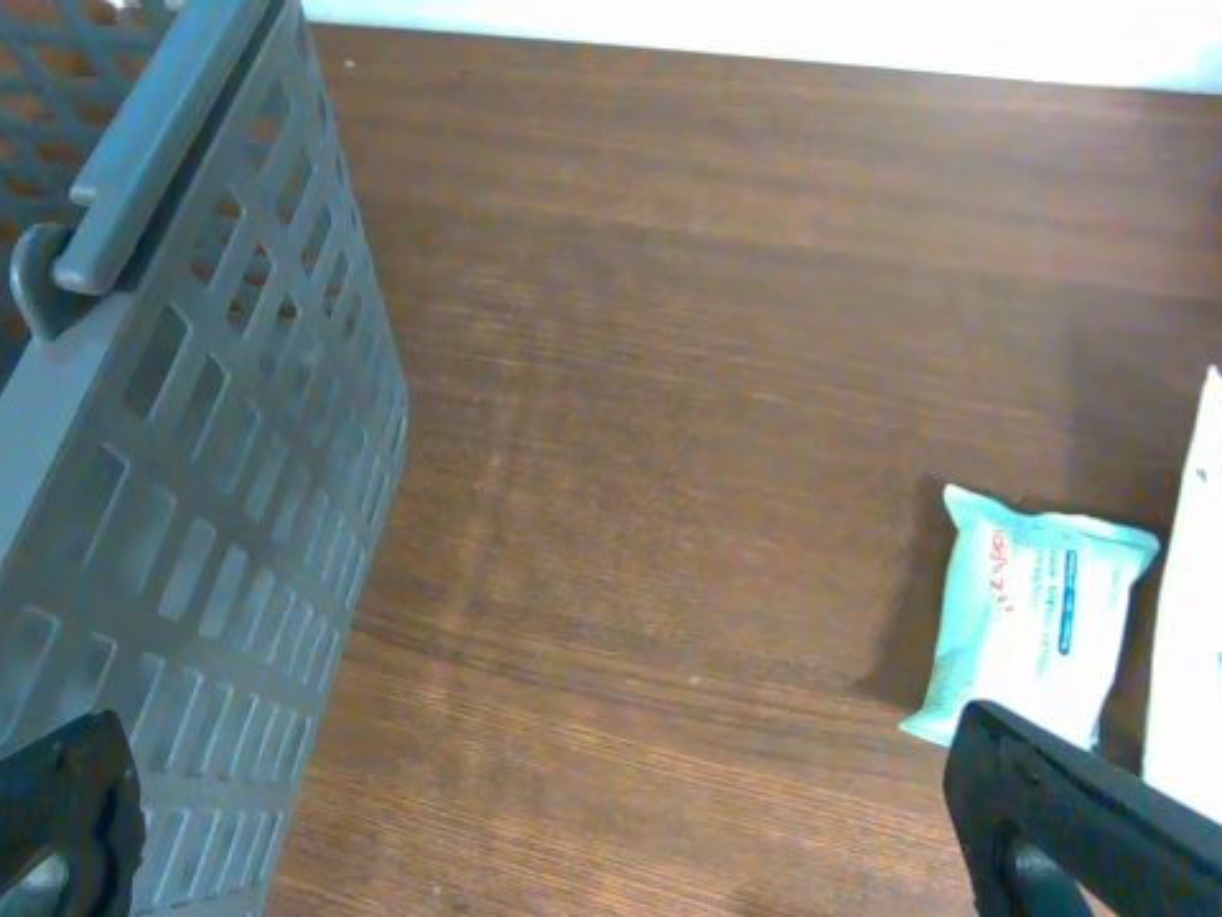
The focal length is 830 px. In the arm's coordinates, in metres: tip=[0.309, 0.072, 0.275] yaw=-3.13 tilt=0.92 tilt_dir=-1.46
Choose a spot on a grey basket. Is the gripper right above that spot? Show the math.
Grey basket: pixel (113, 459)
Going straight down, the gripper lands at: (624, 838)
Error right in the image ≈ -0.102 m
Error up in the image ≈ 0.067 m
Image right, in the arm's axes = (cos(yaw), sin(yaw)) = (cos(-3.13), sin(-3.13)) = (-1.000, -0.012)
Image up, in the arm's axes = (-sin(yaw), cos(yaw)) = (0.012, -1.000)
Move = error right * image right + error up * image up = -0.102 * (-1.000, -0.012) + 0.067 * (0.012, -1.000) = (0.103, -0.066) m
New position = tip + move = (0.309, 0.072) + (0.103, -0.066) = (0.412, 0.006) m
Distance to move = sqrt(0.103^2 + (-0.066)^2) = 0.122 m
Lined up (within 0.02 m)? 0.122 >= 0.02, so no
